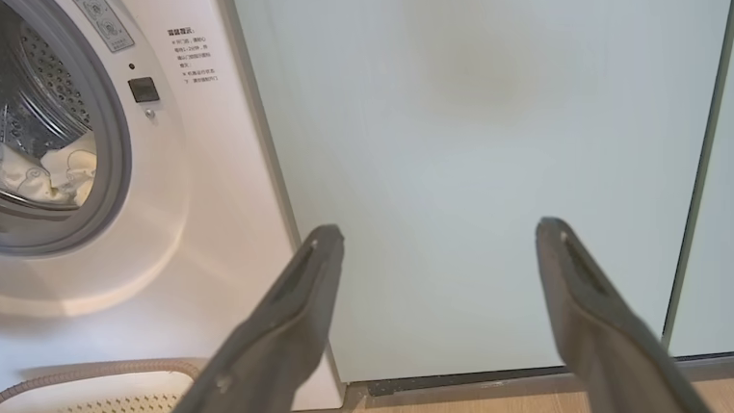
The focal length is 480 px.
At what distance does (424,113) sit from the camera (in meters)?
0.42

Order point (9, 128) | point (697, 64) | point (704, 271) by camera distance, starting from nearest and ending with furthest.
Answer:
point (697, 64) < point (704, 271) < point (9, 128)

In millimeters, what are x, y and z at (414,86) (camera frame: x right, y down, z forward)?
(40, -104, 407)

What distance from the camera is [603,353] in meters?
0.07

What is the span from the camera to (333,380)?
2.090 ft

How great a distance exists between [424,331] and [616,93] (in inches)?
13.52

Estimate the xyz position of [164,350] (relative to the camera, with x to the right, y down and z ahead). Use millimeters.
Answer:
(-245, 176, 629)

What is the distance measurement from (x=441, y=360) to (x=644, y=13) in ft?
1.48

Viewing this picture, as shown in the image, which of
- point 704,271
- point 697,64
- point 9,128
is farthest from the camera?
point 9,128

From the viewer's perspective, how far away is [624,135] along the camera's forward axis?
413mm

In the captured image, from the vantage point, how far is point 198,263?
0.54m

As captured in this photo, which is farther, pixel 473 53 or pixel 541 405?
pixel 541 405

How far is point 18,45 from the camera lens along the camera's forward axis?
0.54m

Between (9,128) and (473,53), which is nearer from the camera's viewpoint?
(473,53)

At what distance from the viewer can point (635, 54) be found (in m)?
0.37

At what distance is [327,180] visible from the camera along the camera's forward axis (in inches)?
18.45

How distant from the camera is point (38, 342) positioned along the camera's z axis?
64.6 cm

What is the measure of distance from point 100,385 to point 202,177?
345 millimetres

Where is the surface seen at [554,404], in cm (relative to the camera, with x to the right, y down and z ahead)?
(25.7, 27.7, 64.3)

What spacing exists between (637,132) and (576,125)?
6.0 centimetres

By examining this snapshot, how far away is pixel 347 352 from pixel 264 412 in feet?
1.79

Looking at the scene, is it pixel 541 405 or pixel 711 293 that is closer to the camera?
pixel 711 293

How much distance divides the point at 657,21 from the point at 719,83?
0.293ft
